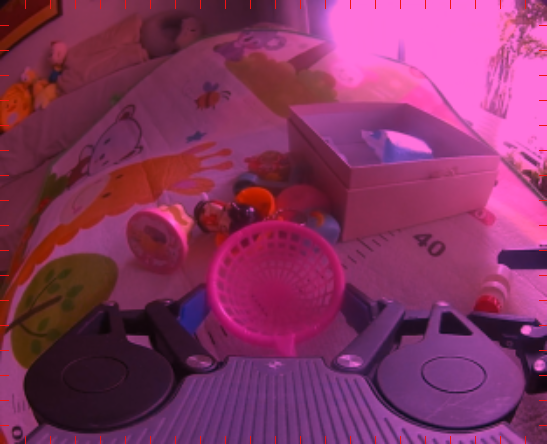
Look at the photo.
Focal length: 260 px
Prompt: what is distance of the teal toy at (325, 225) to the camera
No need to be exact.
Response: 19 centimeters.

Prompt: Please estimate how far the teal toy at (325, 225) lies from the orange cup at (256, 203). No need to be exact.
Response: 6 centimeters.

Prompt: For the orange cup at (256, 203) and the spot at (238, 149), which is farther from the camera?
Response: The spot at (238, 149).

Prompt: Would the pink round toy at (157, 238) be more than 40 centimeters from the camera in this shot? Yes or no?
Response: No.

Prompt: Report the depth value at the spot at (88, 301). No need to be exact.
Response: 17 centimeters.

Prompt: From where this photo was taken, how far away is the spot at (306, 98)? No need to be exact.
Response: 46 centimeters.

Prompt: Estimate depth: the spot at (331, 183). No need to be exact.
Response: 21 centimeters.

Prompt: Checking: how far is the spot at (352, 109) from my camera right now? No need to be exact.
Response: 33 centimeters.

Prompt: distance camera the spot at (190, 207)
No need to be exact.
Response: 26 centimeters.

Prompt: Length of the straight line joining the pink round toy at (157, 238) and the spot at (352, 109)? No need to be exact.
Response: 31 centimeters.

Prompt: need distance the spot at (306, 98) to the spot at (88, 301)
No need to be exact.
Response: 48 centimeters.

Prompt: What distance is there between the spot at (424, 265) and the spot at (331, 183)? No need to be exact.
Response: 10 centimeters.

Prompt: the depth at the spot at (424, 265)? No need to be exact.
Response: 18 centimeters.

